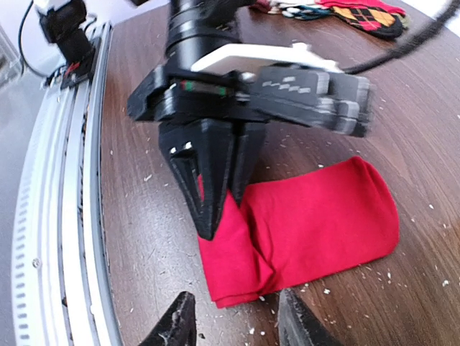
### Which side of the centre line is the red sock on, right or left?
right

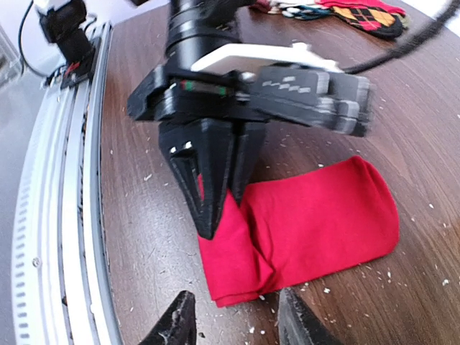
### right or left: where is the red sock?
right

